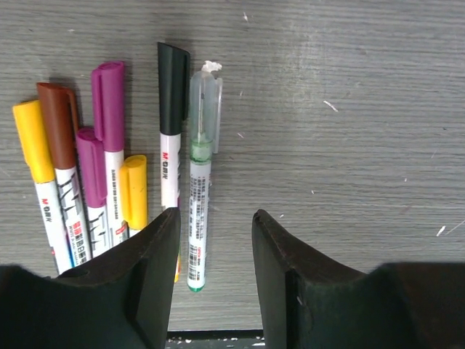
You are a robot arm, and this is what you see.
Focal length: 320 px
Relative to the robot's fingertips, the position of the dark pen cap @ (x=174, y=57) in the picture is higher.
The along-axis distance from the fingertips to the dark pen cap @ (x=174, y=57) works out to 47 millimeters.
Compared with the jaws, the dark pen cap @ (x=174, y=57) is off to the left.
